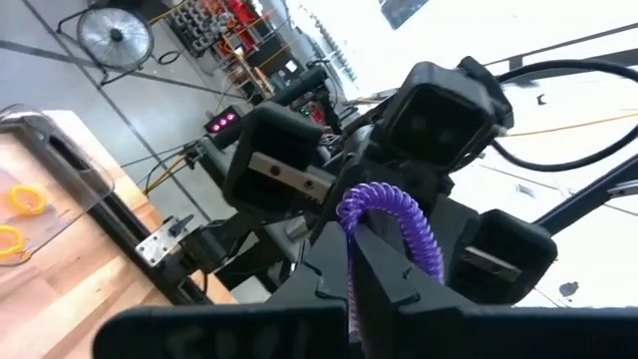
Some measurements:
**What is the distance between the camera and the spot at (336, 325)?**
3.6 cm.

**Distance between the spot at (29, 57) and the spot at (529, 334) please**
281.1 cm.

**Looking at this photo, is the spot at (118, 300) or the spot at (29, 57) farther from where the picture was taken?**
The spot at (29, 57).

**Compute the norm of the vector from the spot at (118, 300) to the spot at (92, 310).**
4.9 cm.

**Taking depth into account, what's the distance between the spot at (257, 78) and the spot at (336, 325)?**
453.2 cm.

